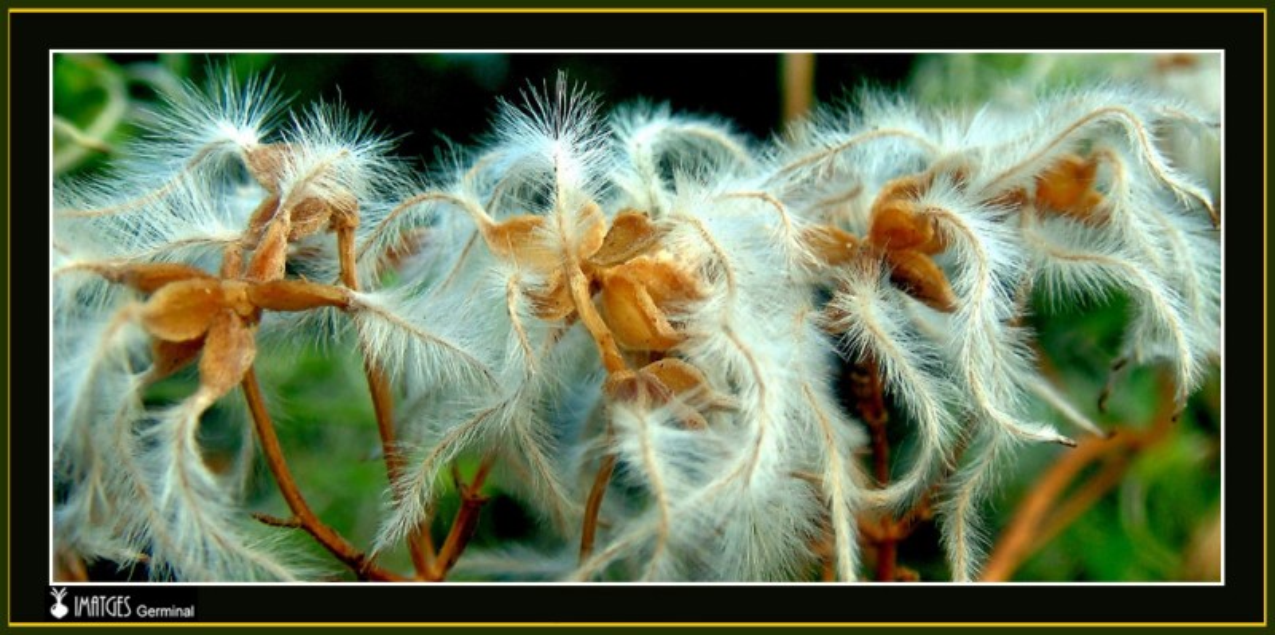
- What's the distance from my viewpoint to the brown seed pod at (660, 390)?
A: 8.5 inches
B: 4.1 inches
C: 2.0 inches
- B
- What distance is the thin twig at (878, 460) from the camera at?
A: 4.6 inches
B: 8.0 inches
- A
